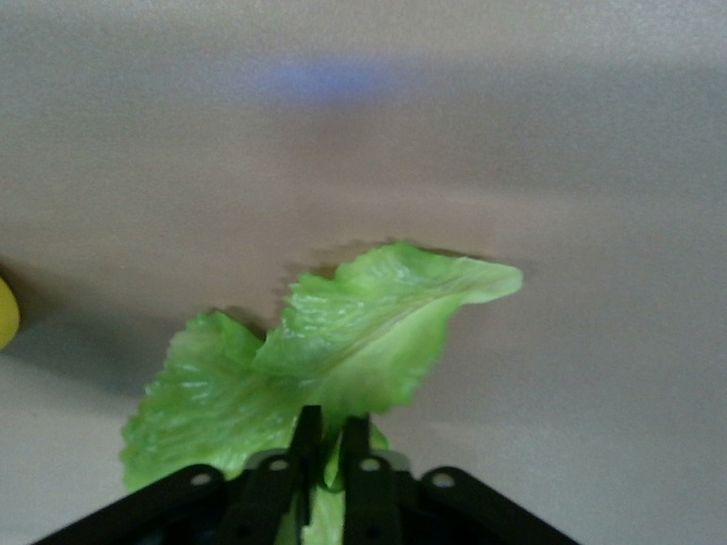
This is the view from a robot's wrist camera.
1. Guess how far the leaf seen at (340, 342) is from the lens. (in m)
Its depth is about 0.148 m.
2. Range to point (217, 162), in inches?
Roughly 5.1 in from the viewpoint.
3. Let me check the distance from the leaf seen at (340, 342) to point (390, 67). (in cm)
My estimate is 8.5 cm.
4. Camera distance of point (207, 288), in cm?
Its depth is about 15.1 cm.
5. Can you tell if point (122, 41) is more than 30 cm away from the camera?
No.
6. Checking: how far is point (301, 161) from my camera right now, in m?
Close to 0.129 m.
